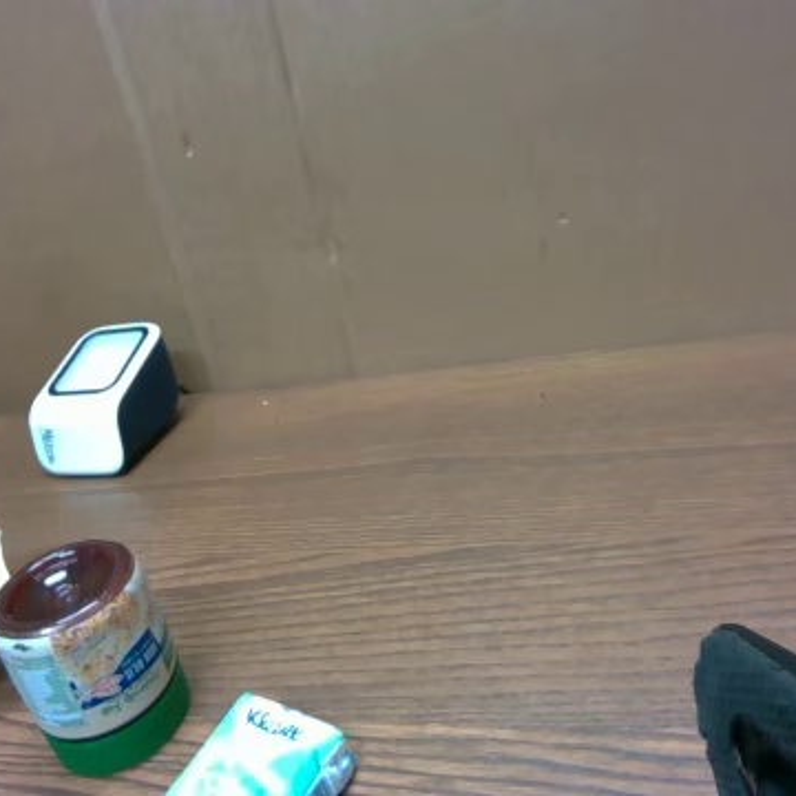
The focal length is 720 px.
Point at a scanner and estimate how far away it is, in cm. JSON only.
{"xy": [102, 399], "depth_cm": 57.1}
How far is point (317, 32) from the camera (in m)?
0.544
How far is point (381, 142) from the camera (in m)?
0.571
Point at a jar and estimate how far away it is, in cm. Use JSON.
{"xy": [85, 651], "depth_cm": 29.1}
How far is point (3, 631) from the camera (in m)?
0.292
